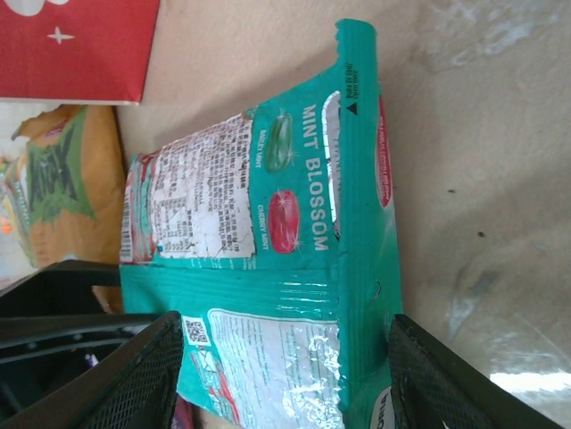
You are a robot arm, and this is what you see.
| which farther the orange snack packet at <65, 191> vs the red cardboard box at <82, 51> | the orange snack packet |
